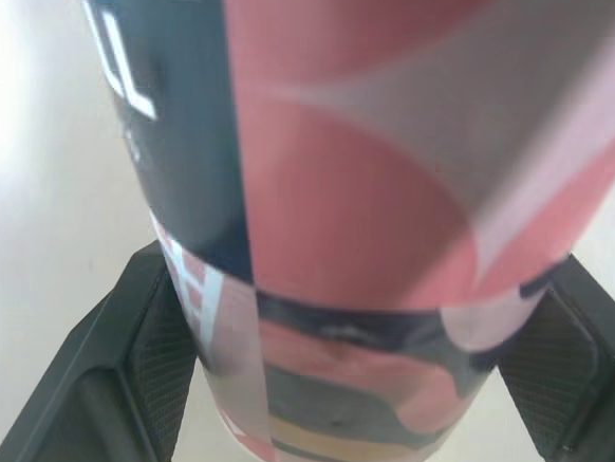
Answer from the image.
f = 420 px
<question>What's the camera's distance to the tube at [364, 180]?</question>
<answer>About 42 mm.</answer>
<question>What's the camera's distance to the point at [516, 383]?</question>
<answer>About 73 mm.</answer>
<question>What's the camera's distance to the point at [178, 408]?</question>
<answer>About 71 mm.</answer>
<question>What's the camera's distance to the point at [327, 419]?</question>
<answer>About 62 mm.</answer>
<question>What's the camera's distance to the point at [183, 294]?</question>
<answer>About 59 mm.</answer>
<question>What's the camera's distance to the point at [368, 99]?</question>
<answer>About 38 mm.</answer>
